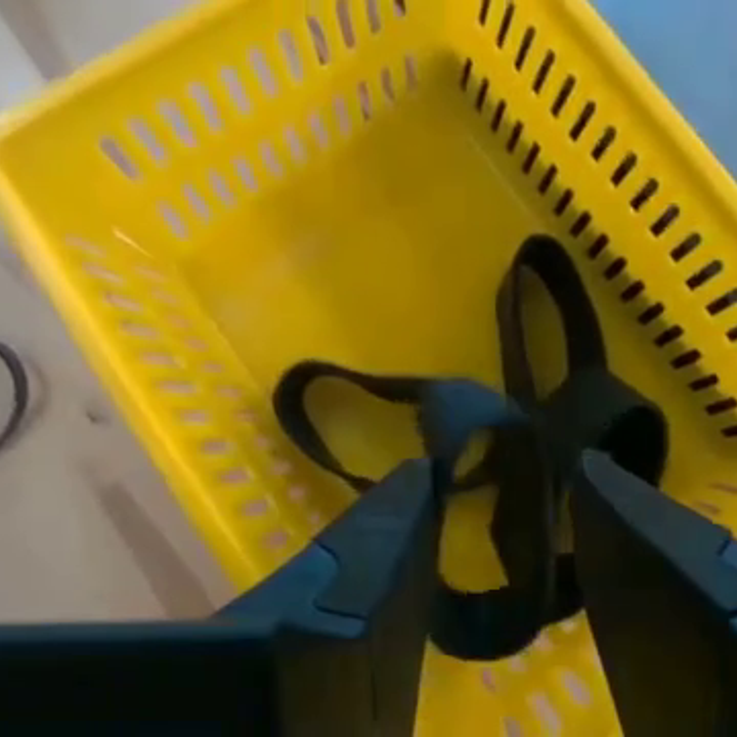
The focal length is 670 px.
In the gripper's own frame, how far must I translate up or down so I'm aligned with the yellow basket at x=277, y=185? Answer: Shift 4.0cm up.
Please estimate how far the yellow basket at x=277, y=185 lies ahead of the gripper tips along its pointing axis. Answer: Still 8.2cm.
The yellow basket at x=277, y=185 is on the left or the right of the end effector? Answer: For the yellow basket at x=277, y=185, it's left.
